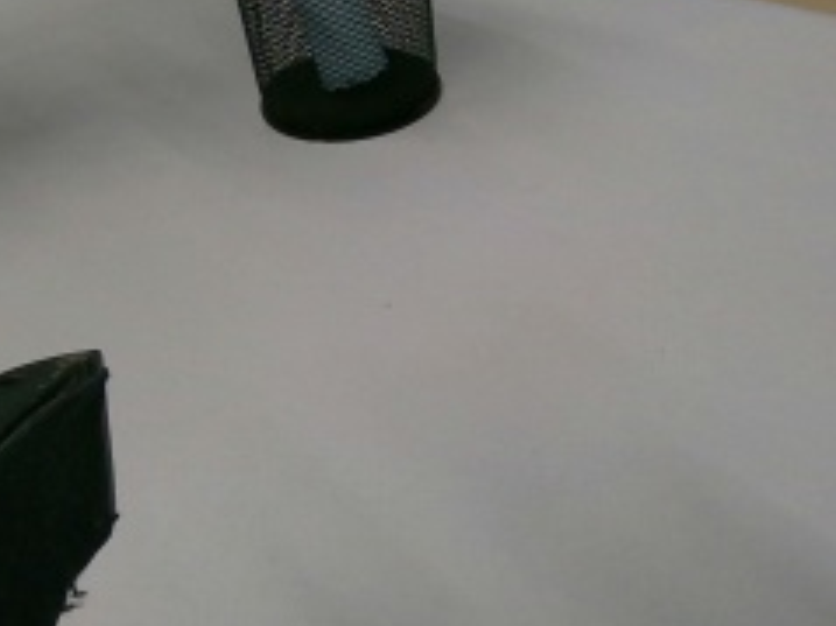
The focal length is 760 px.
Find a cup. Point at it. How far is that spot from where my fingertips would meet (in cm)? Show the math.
Where the fingertips would meet: at (464, 362), depth: about 11.2 cm
Cup: at (341, 5), depth: about 28.9 cm
Ahead = object depth - fingertip depth = 28.9 - 11.2 = 17.7 cm
Right of the fingertips: about -3.3 cm
Down from the fingertips: about -12.6 cm
Distance = sqrt(ahead^2 + right^2 + down^2) = sqrt(17.7^2 + (-3.3)^2 + (-12.6)^2) = 22.0 cm
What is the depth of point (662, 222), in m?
0.26
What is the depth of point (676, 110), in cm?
31.6
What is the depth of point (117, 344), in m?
0.24
